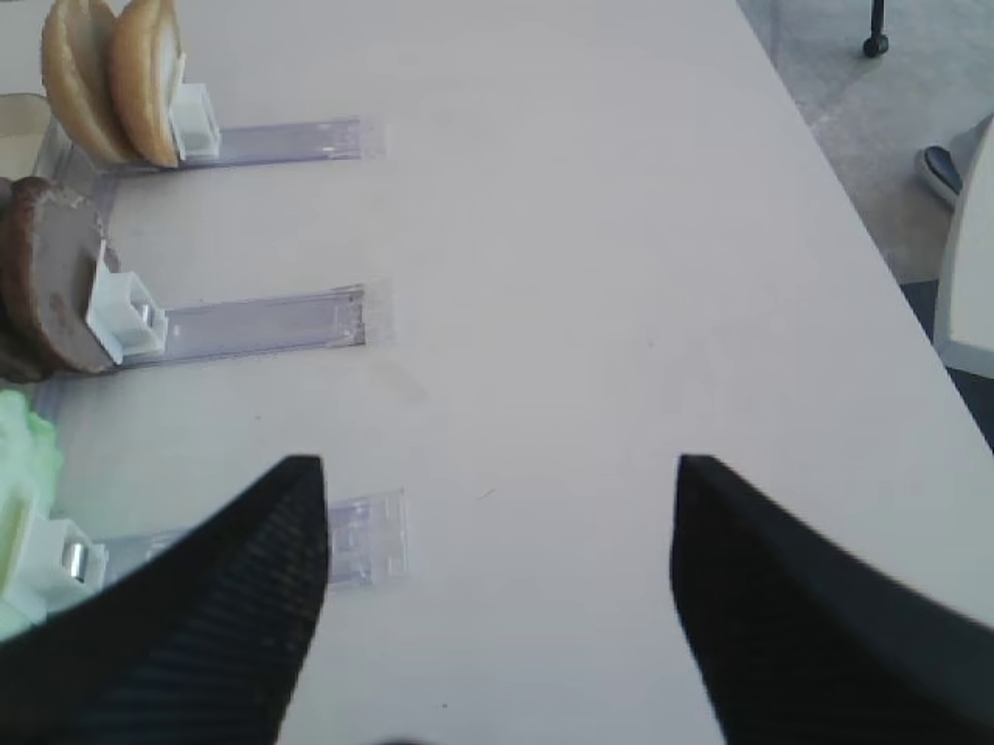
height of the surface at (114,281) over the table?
0.043 m.

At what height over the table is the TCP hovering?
0.199 m.

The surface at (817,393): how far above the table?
0.000 m.

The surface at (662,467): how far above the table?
0.000 m.

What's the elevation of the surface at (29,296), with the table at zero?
0.080 m.

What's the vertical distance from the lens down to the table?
0.313 m.

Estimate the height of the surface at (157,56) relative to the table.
0.077 m.

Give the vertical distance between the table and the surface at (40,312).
0.073 m.

